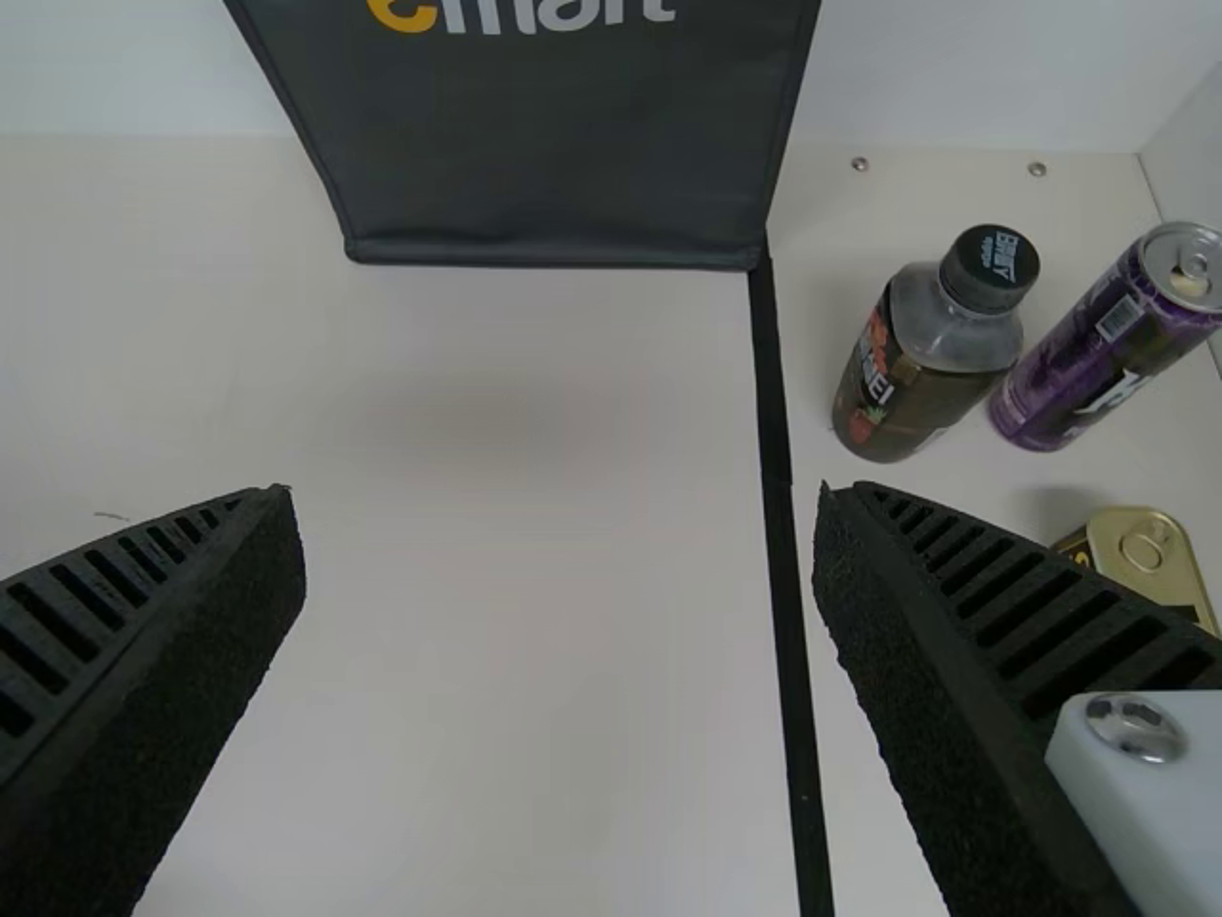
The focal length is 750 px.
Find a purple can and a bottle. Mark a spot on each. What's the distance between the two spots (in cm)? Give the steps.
Purple can: pixel (1108, 344), depth ≈ 39.3 cm
Bottle: pixel (925, 344), depth ≈ 37.3 cm
Offset in the image plane ≈ 10.6 cm
Depth offset = 39.3 − 37.3 = 2.0 cm
Straight-line distance = √(offset in the image plane² + depth offset²) = √(10.6² + 2.0²) = 10.8 cm
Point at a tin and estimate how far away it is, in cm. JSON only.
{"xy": [1142, 551], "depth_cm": 41.2}
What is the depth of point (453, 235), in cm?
52.8
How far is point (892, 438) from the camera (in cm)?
44.6
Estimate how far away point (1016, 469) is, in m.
0.483
